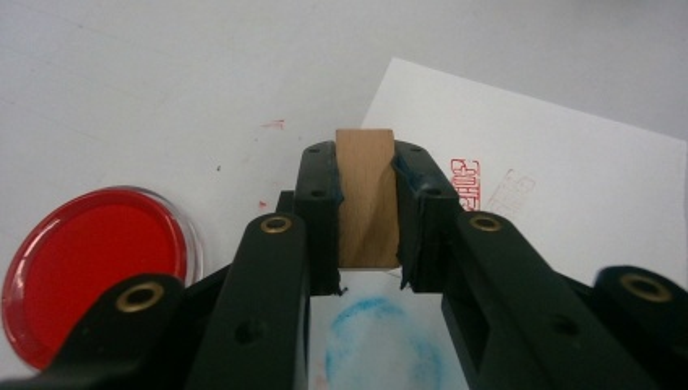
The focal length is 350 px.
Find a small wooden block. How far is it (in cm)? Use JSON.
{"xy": [369, 221], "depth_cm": 10.0}
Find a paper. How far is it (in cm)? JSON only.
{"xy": [560, 168], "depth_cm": 16.0}
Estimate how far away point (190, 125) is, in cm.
18.3
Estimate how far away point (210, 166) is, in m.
0.17
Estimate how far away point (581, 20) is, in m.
0.19
